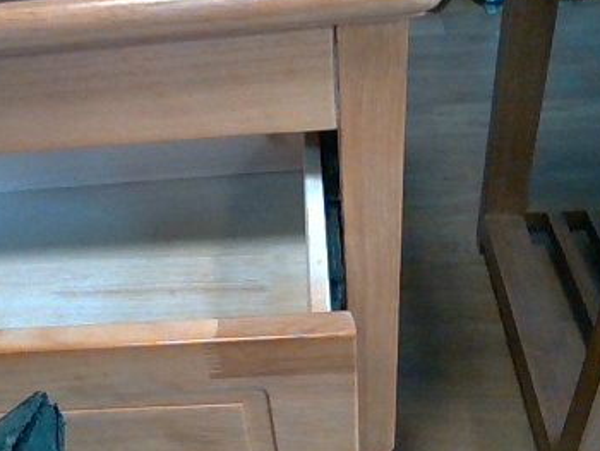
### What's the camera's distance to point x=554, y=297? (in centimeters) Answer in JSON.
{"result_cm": 76.0}

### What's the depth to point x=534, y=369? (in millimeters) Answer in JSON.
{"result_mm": 683}

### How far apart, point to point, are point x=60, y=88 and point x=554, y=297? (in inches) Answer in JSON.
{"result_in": 23.1}

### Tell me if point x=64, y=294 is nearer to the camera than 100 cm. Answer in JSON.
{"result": true}

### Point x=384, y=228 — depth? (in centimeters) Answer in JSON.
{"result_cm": 43.4}

